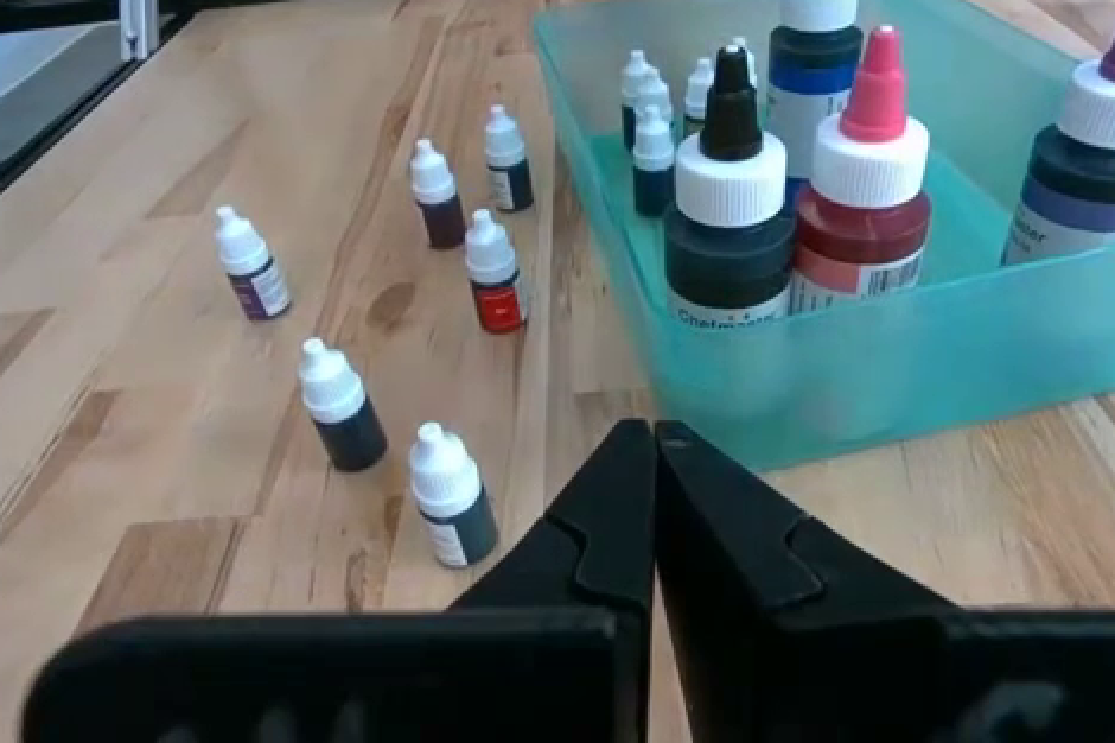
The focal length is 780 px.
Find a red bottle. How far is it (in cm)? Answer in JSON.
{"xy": [864, 205], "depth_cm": 19.6}
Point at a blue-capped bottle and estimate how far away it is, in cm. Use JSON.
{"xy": [817, 39], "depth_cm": 28.5}
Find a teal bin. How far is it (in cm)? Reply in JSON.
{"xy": [1002, 340], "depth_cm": 20.4}
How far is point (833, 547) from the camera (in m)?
0.07
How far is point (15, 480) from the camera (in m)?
0.26
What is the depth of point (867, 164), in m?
0.19
